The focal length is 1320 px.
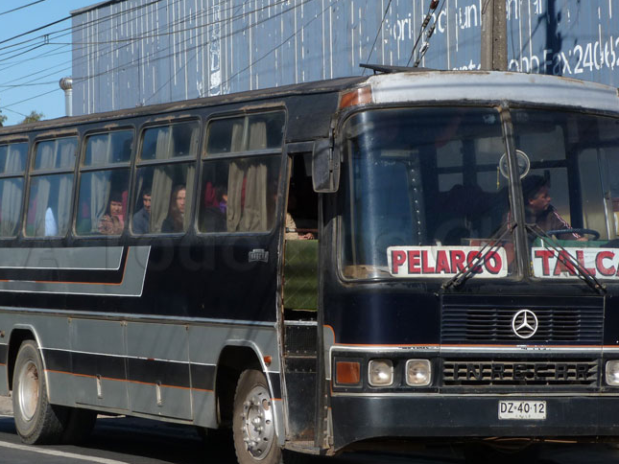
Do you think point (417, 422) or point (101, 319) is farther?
point (101, 319)

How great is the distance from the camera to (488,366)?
8.84 meters

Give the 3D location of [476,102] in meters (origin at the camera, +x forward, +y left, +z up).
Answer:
(9.20, -1.16, 0.90)

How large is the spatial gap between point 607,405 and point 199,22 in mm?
19263

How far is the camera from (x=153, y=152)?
11.5 m

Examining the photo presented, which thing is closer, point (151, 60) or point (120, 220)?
point (120, 220)

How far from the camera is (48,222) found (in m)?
13.0

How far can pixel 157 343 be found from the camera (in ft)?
36.7

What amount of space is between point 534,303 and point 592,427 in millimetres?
956

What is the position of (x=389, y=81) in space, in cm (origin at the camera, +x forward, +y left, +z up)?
(910, -55, 104)

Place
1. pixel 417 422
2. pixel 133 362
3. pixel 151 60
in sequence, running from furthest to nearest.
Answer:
pixel 151 60
pixel 133 362
pixel 417 422

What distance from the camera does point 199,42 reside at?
2694cm

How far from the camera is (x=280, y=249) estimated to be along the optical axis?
966 centimetres

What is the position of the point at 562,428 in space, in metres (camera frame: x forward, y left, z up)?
(8.94, -1.71, -1.33)

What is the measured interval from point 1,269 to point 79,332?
168cm

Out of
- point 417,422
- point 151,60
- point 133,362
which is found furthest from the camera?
point 151,60

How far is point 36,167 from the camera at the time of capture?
13.4m

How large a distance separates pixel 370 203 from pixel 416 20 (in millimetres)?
12502

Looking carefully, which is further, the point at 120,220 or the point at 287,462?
the point at 120,220

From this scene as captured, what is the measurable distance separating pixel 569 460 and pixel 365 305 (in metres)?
4.32

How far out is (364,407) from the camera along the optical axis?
868 centimetres

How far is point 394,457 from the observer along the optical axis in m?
12.6

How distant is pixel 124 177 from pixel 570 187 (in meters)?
4.34
